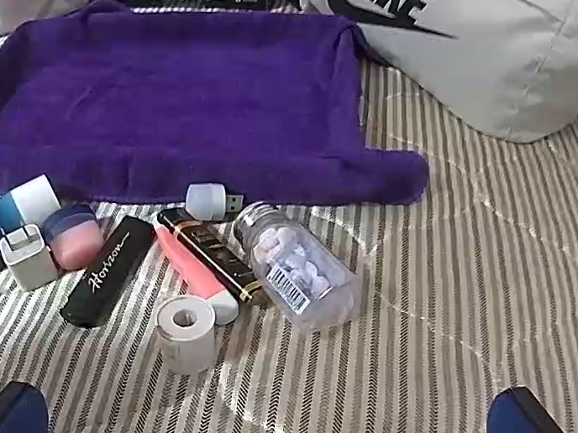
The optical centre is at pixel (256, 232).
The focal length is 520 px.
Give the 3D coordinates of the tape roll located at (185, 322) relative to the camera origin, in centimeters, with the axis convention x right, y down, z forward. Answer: (-4.2, 4.2, 25.6)
